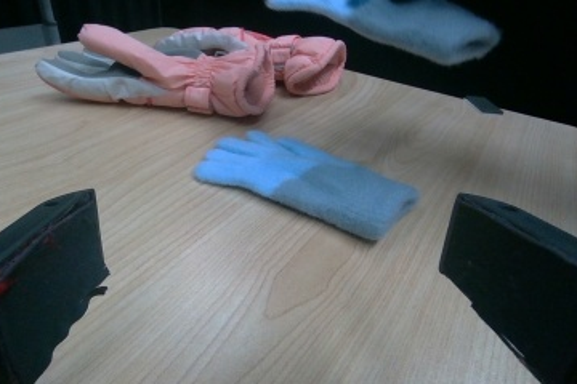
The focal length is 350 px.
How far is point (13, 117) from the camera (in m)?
0.291
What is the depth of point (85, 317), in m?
0.143
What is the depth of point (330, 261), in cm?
17.7
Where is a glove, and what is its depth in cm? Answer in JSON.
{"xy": [287, 172], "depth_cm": 22.1}
